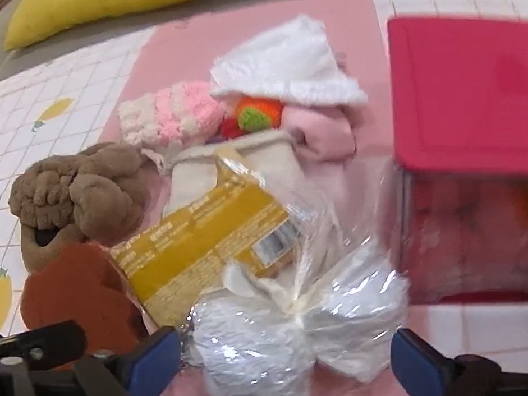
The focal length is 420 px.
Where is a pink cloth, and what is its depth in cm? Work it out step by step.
Location: (322, 131)
Endpoints: (287, 131), (354, 136)
Span in pixels = √((354 − 287)² + (136 − 131)²) = 67 px
True span ≈ 4.8 cm
Distance from the camera = focal length × true span ÷ span in pixels = 420 × 4.8 ÷ 67 = 30.1 cm
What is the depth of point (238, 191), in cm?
24.1
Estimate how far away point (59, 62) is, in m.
0.55
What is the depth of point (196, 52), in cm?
44.2
